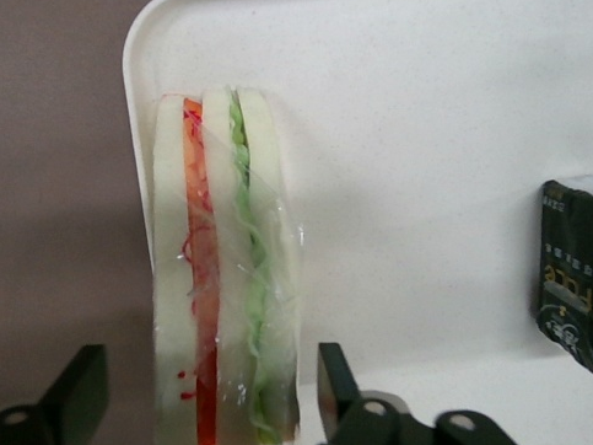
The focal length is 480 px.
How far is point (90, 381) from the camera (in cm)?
13.2
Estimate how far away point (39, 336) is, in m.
0.250
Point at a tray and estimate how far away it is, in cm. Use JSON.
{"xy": [435, 85], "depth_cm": 21.1}
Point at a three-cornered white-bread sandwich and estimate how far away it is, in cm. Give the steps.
Location: (225, 298)
Edges: (154, 286), (294, 283)
Span in the image = √((294 − 154)² + (286 − 283)²) = 140 px
Actual span ≈ 4.7 cm
Depth = focal length × actual span / span in the image = 480 × 4.7 / 140 = 16.1 cm
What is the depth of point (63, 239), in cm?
23.8
